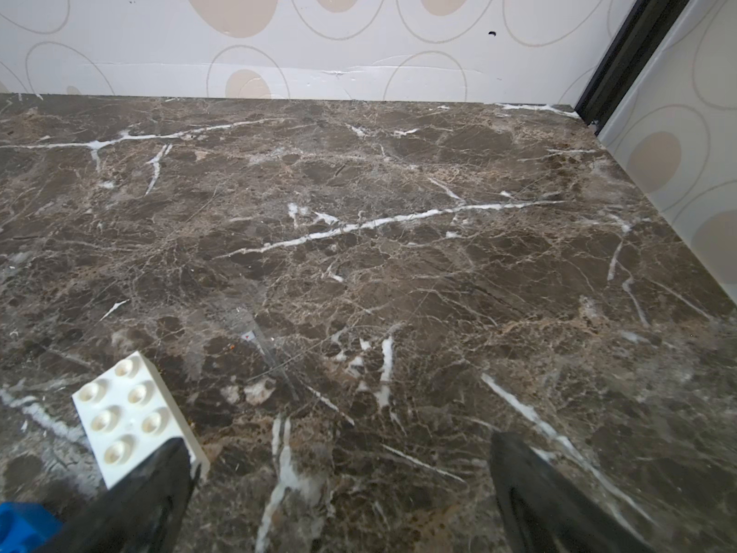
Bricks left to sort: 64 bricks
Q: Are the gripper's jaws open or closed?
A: Open
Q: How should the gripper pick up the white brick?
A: Close the jaws gently on two opposite sides of the brick and lift it straight up.
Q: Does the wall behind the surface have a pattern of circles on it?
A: Yes, the wall is covered with a pattern of circles and ovals.
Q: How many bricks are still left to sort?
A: 64 bricks
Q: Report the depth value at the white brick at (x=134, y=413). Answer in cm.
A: 13.2
